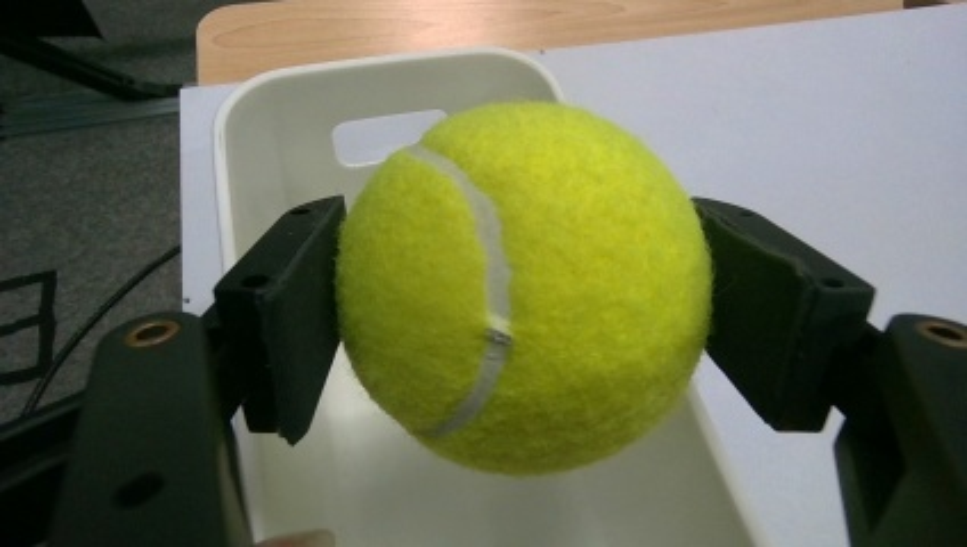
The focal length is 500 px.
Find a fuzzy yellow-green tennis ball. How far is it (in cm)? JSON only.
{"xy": [525, 270], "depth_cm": 7.3}
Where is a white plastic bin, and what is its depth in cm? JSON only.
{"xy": [361, 484], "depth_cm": 18.0}
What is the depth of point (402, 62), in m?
0.154
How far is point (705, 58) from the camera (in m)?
0.314
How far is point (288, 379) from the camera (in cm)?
7.9
